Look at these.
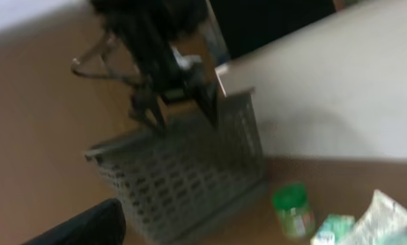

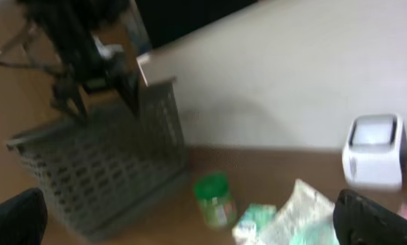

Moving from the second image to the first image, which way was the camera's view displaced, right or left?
left
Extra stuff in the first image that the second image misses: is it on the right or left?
left
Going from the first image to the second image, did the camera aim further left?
no
